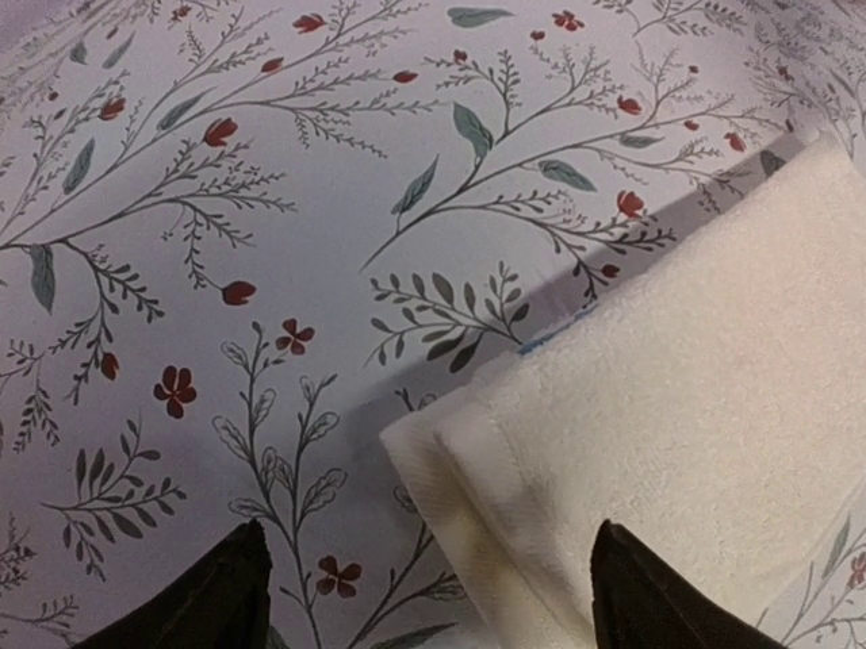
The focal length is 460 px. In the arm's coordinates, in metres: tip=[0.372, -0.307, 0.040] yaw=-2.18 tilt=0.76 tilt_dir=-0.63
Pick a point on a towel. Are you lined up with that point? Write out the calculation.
Towel: pixel (693, 415)
Spot straight below the gripper: (429, 534)
Offset right in the image ≈ 0.081 m
Offset up in the image ≈ 0.029 m
Image right, in the arm's axes = (cos(yaw), sin(yaw)) = (cos(-2.18), sin(-2.18)) = (-0.572, -0.820)
Image up, in the arm's axes = (-sin(yaw), cos(yaw)) = (0.820, -0.572)
Move = offset right · image right + offset up · image up = 0.081 · (-0.572, -0.820) + 0.029 · (0.820, -0.572) = (-0.023, -0.083) m
Goal = tip + move = (0.372, -0.307) + (-0.023, -0.083) = (0.349, -0.390) m
Length of the move = √((-0.023)² + (-0.083)²) = 0.086 m
Lined up (within 0.02 m)? 0.086 ≥ 0.02, so no
